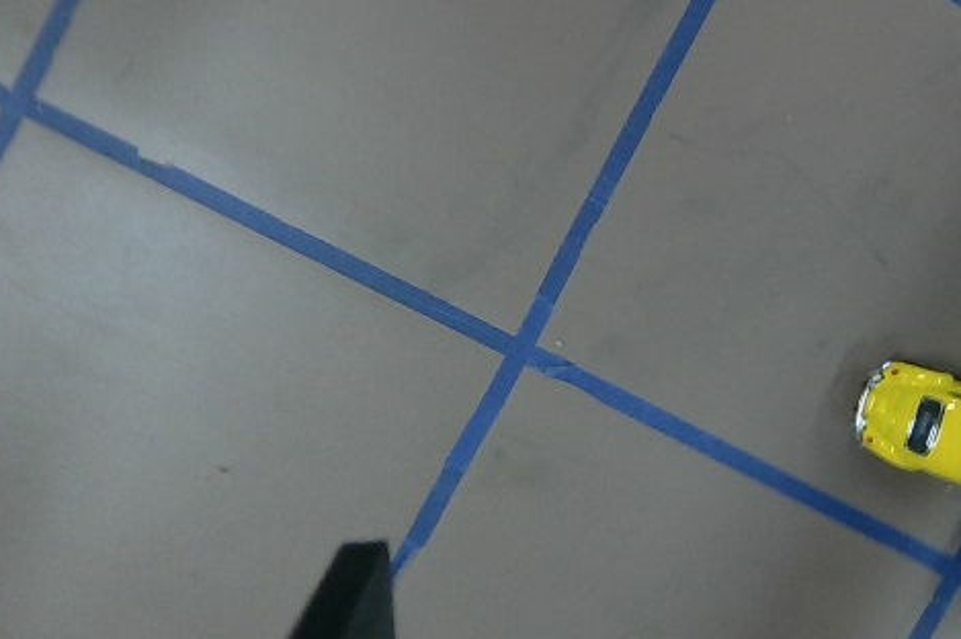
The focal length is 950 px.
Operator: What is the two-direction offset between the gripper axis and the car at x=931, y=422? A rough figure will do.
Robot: right by 13 cm, down by 6 cm
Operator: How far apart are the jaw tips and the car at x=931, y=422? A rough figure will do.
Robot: 29 cm
